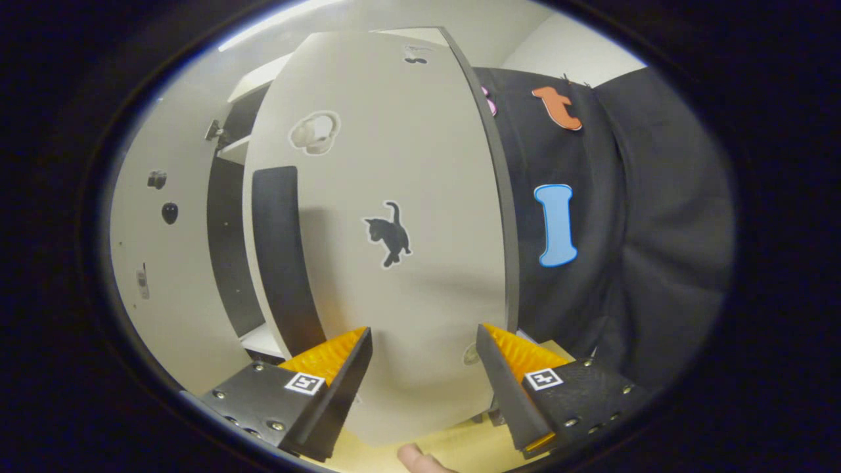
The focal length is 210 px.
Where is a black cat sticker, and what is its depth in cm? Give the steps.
Position in the image: (389, 233)
Endpoints: (369, 240), (405, 229)
Size in the image = √((405 − 369)² + (240 − 229)²) = 38 px
Real size ≈ 3.2 cm
Distance = focal length × real size / size in the image = 210 × 3.2 / 38 = 17.7 cm
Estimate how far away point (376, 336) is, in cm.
17.2
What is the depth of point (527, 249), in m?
0.636
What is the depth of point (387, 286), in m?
0.174
